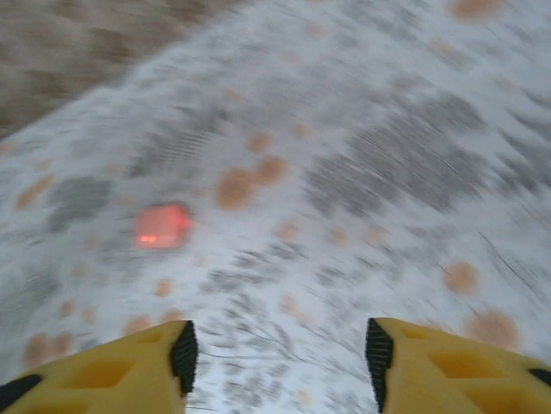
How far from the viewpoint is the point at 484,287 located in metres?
0.224

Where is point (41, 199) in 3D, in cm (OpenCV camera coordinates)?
(-33.9, -1.0, 47.7)

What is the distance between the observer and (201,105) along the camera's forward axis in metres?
0.408

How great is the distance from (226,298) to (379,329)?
0.228 metres

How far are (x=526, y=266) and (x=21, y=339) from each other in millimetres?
509

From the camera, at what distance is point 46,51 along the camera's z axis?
50.5 centimetres

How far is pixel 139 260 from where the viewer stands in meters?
0.359

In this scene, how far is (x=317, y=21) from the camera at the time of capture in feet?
1.247

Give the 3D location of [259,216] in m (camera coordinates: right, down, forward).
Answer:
(-0.017, 0.009, 0.318)

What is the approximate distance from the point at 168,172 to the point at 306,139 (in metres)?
0.170

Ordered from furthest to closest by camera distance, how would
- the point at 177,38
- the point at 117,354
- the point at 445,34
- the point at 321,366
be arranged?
1. the point at 177,38
2. the point at 445,34
3. the point at 321,366
4. the point at 117,354

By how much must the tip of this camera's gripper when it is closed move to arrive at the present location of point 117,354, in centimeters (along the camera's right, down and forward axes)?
(-3.5, -0.4, -2.2)

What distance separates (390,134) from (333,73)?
0.319 ft

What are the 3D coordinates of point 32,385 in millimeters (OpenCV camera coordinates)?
(-44, 32, 60)

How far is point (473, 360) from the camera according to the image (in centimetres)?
7.1

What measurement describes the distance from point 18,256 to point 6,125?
1.049 ft

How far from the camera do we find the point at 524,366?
6.4 centimetres

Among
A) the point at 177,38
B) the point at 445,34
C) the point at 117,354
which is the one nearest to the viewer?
the point at 117,354

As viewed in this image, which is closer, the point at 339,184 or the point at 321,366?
the point at 321,366

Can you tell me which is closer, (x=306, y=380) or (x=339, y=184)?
(x=306, y=380)

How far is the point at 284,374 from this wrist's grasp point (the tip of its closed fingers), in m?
0.188

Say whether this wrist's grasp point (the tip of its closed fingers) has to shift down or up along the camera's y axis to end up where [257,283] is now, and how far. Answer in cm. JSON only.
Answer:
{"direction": "down", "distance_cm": 3.1}

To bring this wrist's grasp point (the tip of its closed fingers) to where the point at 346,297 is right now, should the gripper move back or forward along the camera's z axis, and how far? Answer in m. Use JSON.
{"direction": "forward", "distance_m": 0.166}

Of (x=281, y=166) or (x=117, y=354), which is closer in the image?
(x=117, y=354)

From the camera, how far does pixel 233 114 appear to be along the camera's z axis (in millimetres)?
381

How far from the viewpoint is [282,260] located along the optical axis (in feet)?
0.957

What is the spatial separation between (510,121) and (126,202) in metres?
0.392
